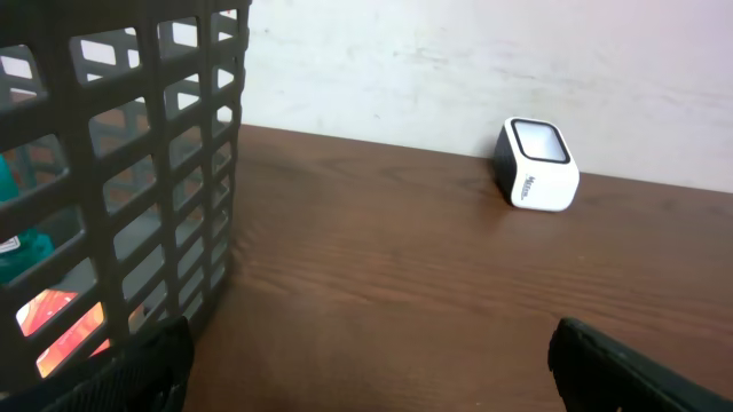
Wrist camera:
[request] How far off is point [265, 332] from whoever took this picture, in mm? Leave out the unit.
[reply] 284
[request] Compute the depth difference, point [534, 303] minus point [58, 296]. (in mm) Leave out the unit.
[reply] 136
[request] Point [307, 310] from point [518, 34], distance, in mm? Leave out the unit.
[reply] 476
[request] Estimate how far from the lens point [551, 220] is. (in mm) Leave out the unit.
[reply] 483
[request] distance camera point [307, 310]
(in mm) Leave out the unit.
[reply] 307
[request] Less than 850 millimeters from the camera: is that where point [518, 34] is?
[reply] yes
